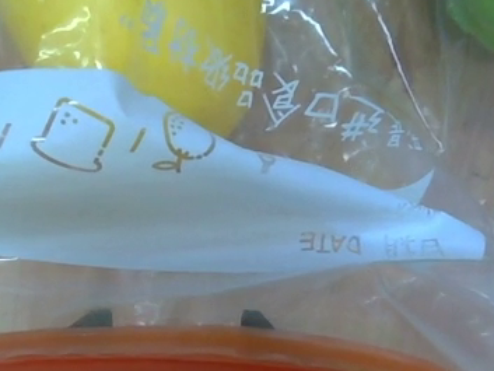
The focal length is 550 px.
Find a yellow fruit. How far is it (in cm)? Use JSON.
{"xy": [150, 0], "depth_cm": 11.7}
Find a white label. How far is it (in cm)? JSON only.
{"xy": [84, 172], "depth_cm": 9.5}
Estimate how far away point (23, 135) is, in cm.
9.2
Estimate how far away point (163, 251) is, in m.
0.109
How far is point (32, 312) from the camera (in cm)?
18.0
